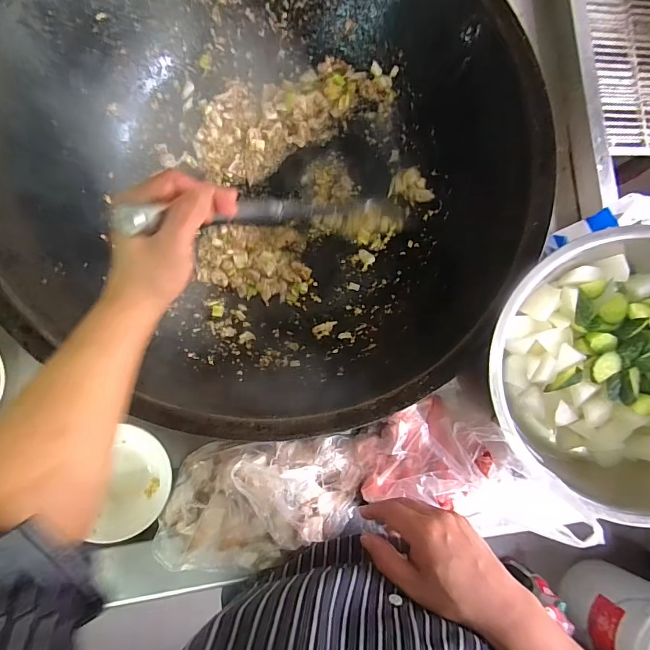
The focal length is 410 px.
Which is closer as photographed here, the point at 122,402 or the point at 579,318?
the point at 122,402

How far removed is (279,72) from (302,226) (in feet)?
0.952

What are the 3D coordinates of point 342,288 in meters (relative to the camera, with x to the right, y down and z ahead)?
(0.036, -0.068, 0.803)

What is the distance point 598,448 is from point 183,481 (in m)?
0.601

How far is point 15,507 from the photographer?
272 mm

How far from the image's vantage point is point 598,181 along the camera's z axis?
67.6 cm

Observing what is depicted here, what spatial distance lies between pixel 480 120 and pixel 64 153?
67.4cm

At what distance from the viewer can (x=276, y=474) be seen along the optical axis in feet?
1.645

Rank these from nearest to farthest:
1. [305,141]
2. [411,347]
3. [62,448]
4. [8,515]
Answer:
[8,515]
[62,448]
[411,347]
[305,141]

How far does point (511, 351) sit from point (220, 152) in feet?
2.125

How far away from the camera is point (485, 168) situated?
708mm

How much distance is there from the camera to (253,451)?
1.700 feet

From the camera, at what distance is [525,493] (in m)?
0.485

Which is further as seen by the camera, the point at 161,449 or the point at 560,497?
the point at 161,449

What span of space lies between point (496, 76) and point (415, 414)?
56.5 cm

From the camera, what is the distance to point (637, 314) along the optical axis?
0.562 meters

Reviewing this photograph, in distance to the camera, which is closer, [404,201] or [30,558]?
[30,558]

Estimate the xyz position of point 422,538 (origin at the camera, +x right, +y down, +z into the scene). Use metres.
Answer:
(0.085, 0.186, 0.339)

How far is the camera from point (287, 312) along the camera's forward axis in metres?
0.782

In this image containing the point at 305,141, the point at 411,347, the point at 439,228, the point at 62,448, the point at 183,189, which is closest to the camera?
the point at 62,448

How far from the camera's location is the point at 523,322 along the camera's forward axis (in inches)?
23.99

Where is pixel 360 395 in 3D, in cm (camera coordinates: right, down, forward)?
(5.0, 10.1, 56.0)

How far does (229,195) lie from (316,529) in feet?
1.311
